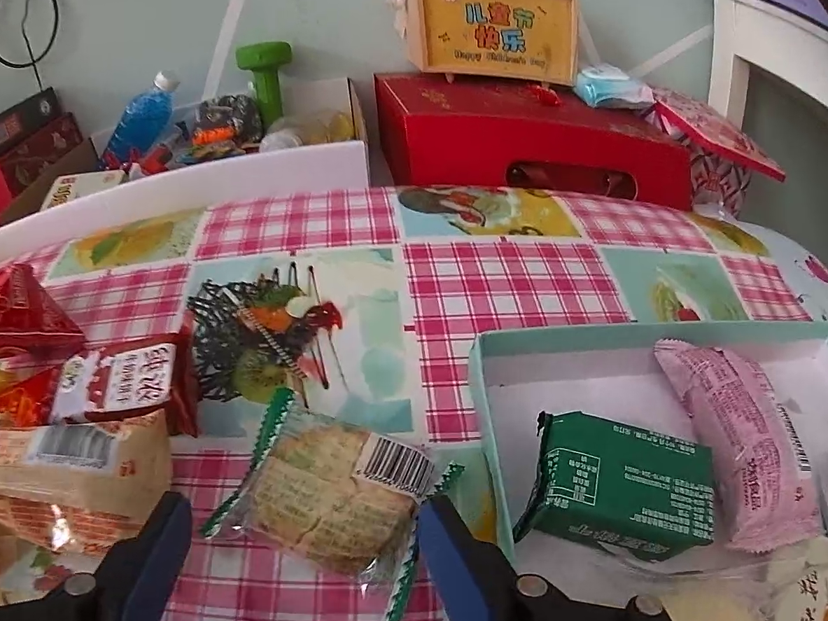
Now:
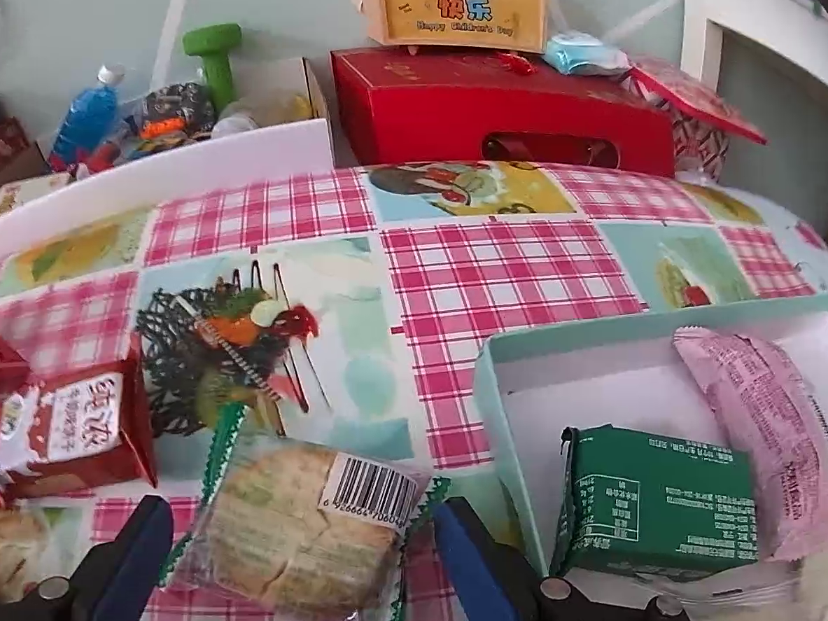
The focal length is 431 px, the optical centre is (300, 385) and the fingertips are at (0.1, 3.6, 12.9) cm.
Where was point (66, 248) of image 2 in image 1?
[123, 239]
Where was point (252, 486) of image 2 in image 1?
[297, 454]
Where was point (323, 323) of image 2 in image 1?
[347, 318]
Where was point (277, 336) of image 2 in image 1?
[307, 326]
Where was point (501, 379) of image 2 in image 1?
[489, 368]
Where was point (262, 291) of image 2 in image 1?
[297, 288]
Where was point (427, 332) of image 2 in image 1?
[434, 332]
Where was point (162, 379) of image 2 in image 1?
[206, 355]
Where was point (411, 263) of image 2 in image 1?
[426, 273]
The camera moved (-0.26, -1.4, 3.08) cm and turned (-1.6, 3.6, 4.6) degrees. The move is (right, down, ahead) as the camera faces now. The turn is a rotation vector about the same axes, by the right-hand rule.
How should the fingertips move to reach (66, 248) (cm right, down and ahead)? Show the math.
In image 1: (123, 239)
Lens distortion: too large to triangulate
Depth by eye ~ 24.0 cm
Right of the camera ~ -15.2 cm
Down from the camera ~ -8.9 cm
From the fingertips = (right, down, depth) - fingertips = (-15.2, -8.9, 24.0) - (0.1, 3.6, 12.9) = (-15.3, -12.5, 11.1) cm
Between the fingers? no
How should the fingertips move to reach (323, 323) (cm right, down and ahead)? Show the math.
In image 1: (347, 318)
Lens distortion: small
Without the rotation = (347, 318) rotated by (1.6, -3.6, -4.6) degrees = (314, 303)
Parallax in y = 303 - 323 = -20 px
Pixels from centre = 303 - 385 = -82 px
Depth = (focal length * move down - pixels from centre * move ahead) / parallax = (431 * (-1.4) - (-82) * 3.08) / (-20) = (-603.4 - (-252.56)) / (-20) = -350.84 / (-20) = 17.5 cm
Right of the camera = (x - centre x) * depth / focal length = (323 - 300) * 17.5 / 431 = 0.9 cm
Down from the camera = (y - centre y) * depth / focal length = (323 - 385) * 17.5 / 431 = -2.5 cm
From the fingertips = (right, down, depth) - fingertips = (0.9, -2.5, 17.5) - (0.1, 3.6, 12.9) = (0.8, -6.1, 4.6) cm
Between the fingers? no
